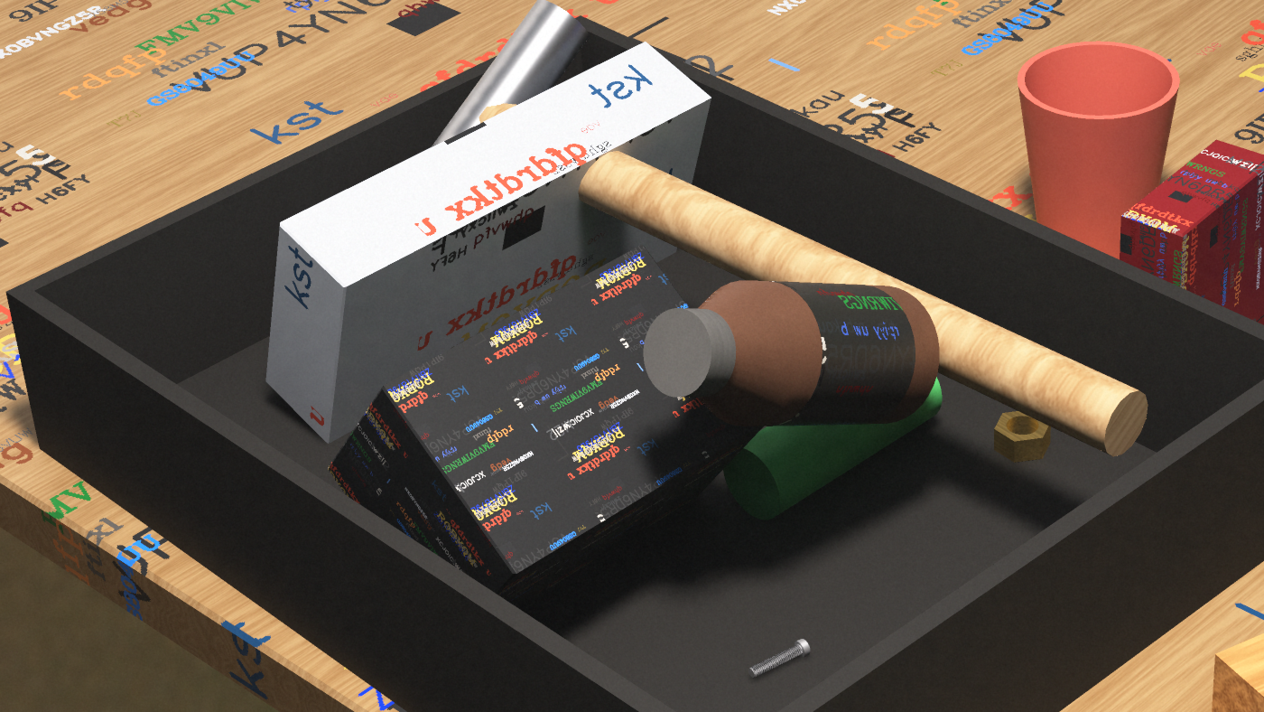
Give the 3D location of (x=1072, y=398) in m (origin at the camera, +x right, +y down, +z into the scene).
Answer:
(0.153, 0.015, 1.034)

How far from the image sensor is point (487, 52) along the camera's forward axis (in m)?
1.445

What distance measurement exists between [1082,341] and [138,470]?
1.194 feet

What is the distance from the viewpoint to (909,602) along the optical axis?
1070 mm

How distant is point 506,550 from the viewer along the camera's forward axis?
1.010m

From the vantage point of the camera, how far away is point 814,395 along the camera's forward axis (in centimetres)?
102.0

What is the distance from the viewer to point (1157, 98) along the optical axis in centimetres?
124.5

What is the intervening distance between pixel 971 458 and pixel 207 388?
1.030 ft

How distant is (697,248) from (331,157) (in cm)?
17.6

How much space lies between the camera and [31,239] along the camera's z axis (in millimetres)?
1325

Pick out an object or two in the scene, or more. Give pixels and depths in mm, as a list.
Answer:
- bolt (781, 658): 1042 mm
- hammer (799, 257): 1113 mm

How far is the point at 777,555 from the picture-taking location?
1098 mm

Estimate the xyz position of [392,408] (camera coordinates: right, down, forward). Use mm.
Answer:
(-83, 18, 1021)

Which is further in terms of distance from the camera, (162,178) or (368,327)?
(162,178)

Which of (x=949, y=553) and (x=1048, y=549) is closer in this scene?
(x=1048, y=549)

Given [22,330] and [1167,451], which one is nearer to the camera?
[1167,451]

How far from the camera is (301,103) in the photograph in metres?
1.415

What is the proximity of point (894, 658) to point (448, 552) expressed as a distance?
0.180 m
